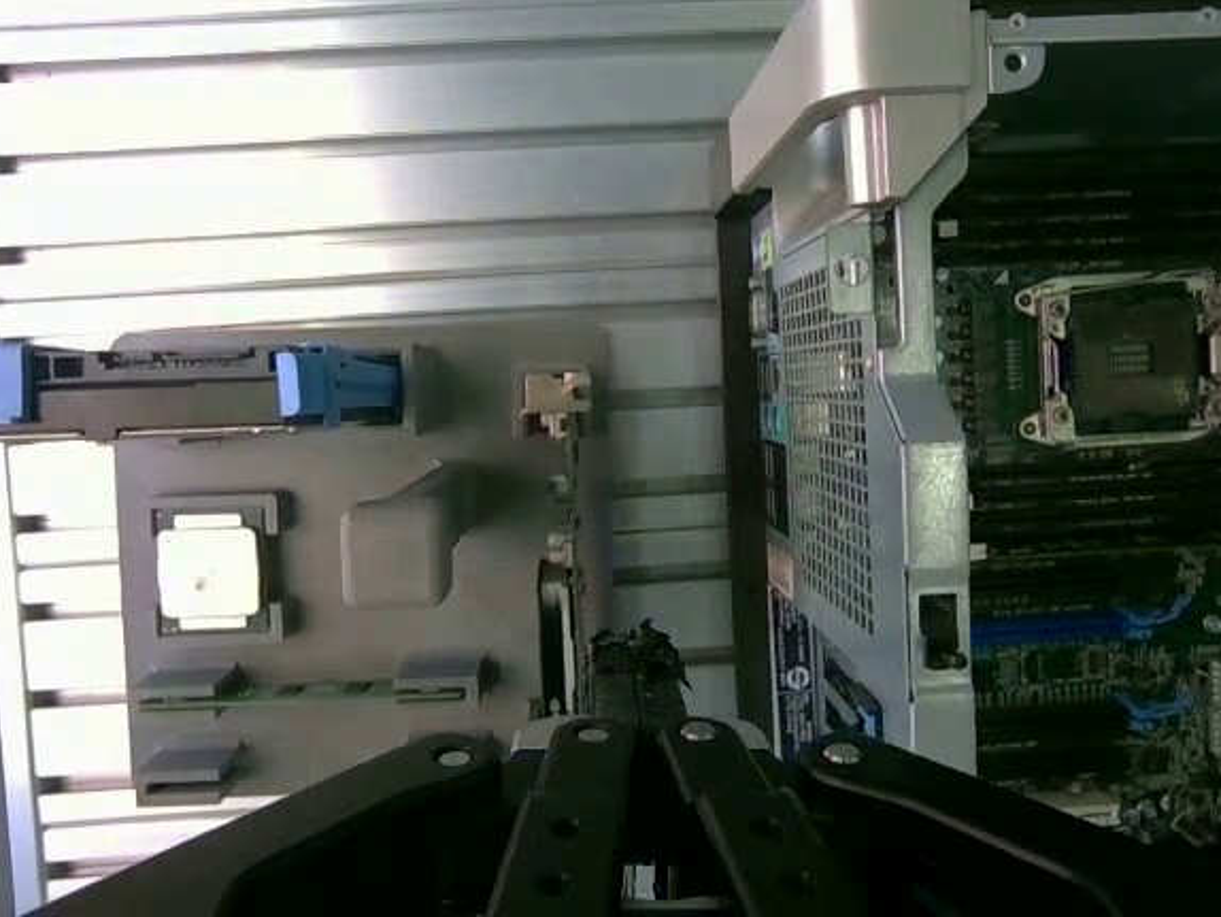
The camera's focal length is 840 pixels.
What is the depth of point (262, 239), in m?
0.37
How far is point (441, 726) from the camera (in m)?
0.38
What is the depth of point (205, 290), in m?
0.37
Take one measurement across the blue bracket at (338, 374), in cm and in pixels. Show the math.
Physical size ≈ 2.3 cm
Opposite edges: (338, 347), (338, 424)
Size in the image = 424 − 347 = 77 px
